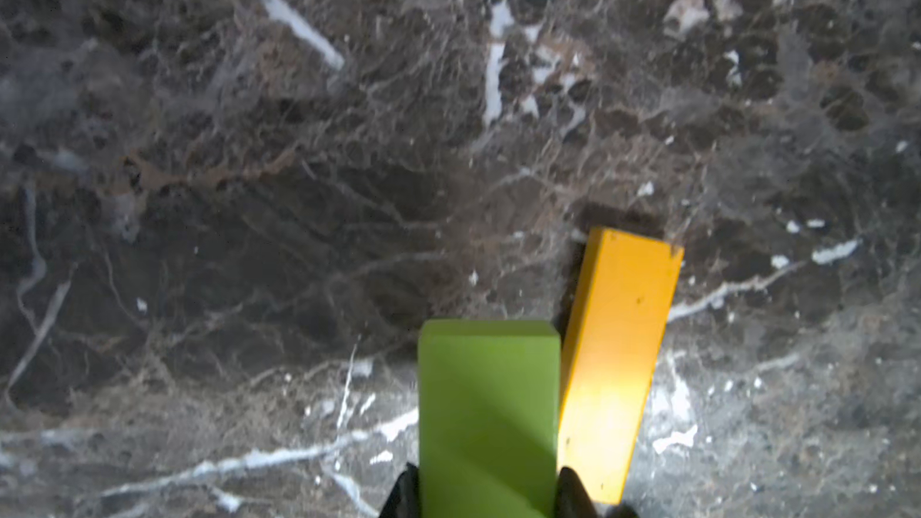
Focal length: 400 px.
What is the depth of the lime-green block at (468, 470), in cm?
8.5
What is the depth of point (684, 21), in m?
0.142
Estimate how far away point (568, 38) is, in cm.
14.0
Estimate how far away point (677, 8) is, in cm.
14.1
